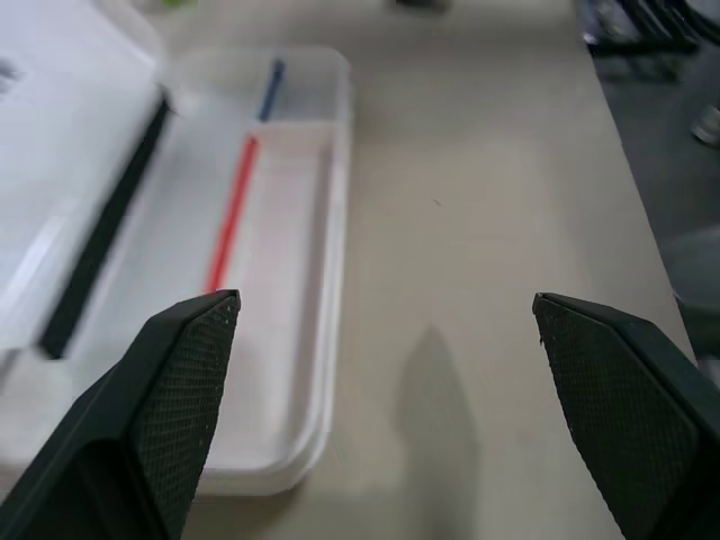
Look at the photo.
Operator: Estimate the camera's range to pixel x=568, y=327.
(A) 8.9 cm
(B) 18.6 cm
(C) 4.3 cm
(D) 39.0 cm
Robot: A
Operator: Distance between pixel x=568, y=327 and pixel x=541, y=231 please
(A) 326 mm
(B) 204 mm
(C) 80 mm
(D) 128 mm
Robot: C
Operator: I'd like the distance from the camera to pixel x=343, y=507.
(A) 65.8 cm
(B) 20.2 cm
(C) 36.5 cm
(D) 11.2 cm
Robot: D
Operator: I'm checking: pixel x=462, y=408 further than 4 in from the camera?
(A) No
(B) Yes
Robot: B
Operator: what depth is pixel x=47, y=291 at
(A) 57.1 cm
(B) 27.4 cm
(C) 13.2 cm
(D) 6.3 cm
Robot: C
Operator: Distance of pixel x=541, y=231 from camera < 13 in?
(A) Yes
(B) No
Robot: A
